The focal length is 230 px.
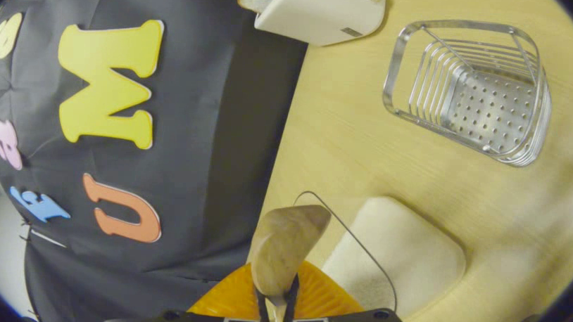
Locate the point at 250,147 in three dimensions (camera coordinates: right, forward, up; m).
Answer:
(-0.096, 0.618, 0.044)

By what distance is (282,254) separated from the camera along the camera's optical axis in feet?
0.32

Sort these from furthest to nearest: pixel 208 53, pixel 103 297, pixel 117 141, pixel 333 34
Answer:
pixel 103 297 > pixel 117 141 > pixel 208 53 > pixel 333 34

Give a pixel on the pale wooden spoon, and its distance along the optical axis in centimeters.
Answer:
(284, 247), 9.8 centimeters

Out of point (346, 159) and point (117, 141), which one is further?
point (117, 141)

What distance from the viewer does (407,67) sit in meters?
0.27

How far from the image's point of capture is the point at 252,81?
512 millimetres

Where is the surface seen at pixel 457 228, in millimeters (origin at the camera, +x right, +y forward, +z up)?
(179, 182, -75)

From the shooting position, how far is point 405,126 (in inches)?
10.74

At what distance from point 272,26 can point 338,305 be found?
1.488 ft

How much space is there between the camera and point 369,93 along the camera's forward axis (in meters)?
0.34

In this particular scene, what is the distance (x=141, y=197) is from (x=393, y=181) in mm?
676

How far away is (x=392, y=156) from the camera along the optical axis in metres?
0.29

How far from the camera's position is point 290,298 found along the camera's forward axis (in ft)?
0.29

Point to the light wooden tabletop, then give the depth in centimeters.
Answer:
(360, 133), 35.2 centimeters

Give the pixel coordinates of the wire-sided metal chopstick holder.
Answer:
(469,91)

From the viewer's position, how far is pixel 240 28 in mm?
421

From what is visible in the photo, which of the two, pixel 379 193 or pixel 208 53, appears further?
pixel 208 53

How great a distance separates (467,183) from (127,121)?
65.7 cm

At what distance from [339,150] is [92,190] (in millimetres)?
743
